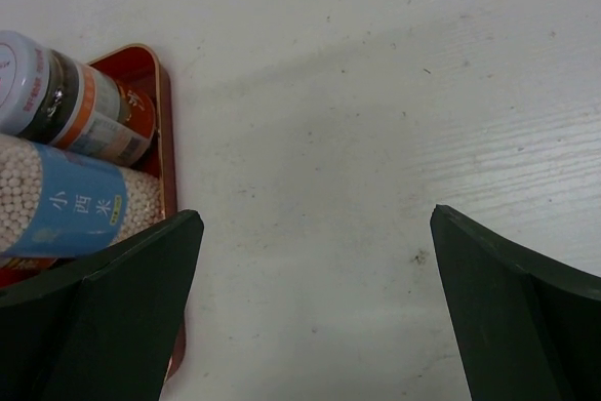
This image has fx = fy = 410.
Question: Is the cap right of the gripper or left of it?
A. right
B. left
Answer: B.

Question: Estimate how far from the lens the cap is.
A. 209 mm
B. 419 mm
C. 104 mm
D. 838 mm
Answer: A.

